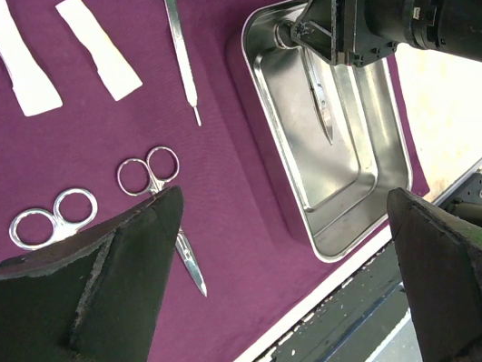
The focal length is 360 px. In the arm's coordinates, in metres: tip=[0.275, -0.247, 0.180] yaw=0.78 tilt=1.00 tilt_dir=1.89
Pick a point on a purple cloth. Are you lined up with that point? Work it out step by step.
Purple cloth: at (259, 271)
Where the gripper would land if it went straight down: (170, 172)
Gap right in the image: about 0.088 m
Gap up in the image: about -0.101 m
Image right, in the arm's axes = (cos(yaw), sin(yaw)) = (cos(0.78), sin(0.78)) = (0.711, 0.703)
Image up, in the arm's axes = (-sin(yaw), cos(yaw)) = (-0.703, 0.711)
Move = gap right * image right + gap up * image up = 0.088 * (0.711, 0.703) + (-0.101) * (-0.703, 0.711) = (0.134, -0.010) m
Target = tip + move = (0.275, -0.247) + (0.134, -0.010) = (0.409, -0.257) m
Distance to move = sqrt(0.134^2 + (-0.010)^2) = 0.134 m
Lined up (within 0.02 m)? 0.134 >= 0.02, so no
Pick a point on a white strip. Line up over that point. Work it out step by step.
White strip: at (120, 78)
Where the gripper would land if it went straight down: (170, 172)
Gap right in the image: about -0.039 m
Gap up in the image: about 0.071 m
Image right, in the arm's axes = (cos(yaw), sin(yaw)) = (cos(0.78), sin(0.78)) = (0.711, 0.703)
Image up, in the arm's axes = (-sin(yaw), cos(yaw)) = (-0.703, 0.711)
Move = gap right * image right + gap up * image up = -0.039 * (0.711, 0.703) + 0.071 * (-0.703, 0.711) = (-0.078, 0.023) m
Target = tip + move = (0.275, -0.247) + (-0.078, 0.023) = (0.197, -0.224) m
Distance to move = sqrt((-0.078)^2 + 0.023^2) = 0.081 m
Already lined up (within 0.02 m)? 0.081 >= 0.02, so no
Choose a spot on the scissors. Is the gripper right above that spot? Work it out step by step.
Scissors: at (63, 228)
Where the gripper would land if it went straight down: (170, 172)
Gap right in the image: about -0.075 m
Gap up in the image: about -0.036 m
Image right, in the arm's axes = (cos(yaw), sin(yaw)) = (cos(0.78), sin(0.78)) = (0.711, 0.703)
Image up, in the arm's axes = (-sin(yaw), cos(yaw)) = (-0.703, 0.711)
Move = gap right * image right + gap up * image up = -0.075 * (0.711, 0.703) + (-0.036) * (-0.703, 0.711) = (-0.028, -0.078) m
Target = tip + move = (0.275, -0.247) + (-0.028, -0.078) = (0.247, -0.325) m
Distance to move = sqrt((-0.028)^2 + (-0.078)^2) = 0.083 m
Lined up (within 0.02 m)? 0.083 >= 0.02, so no
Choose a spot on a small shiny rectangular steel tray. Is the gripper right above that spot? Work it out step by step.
Small shiny rectangular steel tray: at (331, 186)
Where the gripper would land if it went straight down: (170, 172)
Gap right in the image: about 0.181 m
Gap up in the image: about -0.024 m
Image right, in the arm's axes = (cos(yaw), sin(yaw)) = (cos(0.78), sin(0.78)) = (0.711, 0.703)
Image up, in the arm's axes = (-sin(yaw), cos(yaw)) = (-0.703, 0.711)
Move = gap right * image right + gap up * image up = 0.181 * (0.711, 0.703) + (-0.024) * (-0.703, 0.711) = (0.146, 0.110) m
Target = tip + move = (0.275, -0.247) + (0.146, 0.110) = (0.421, -0.137) m
Distance to move = sqrt(0.146^2 + 0.110^2) = 0.183 m
Lined up (within 0.02 m)? 0.183 >= 0.02, so no
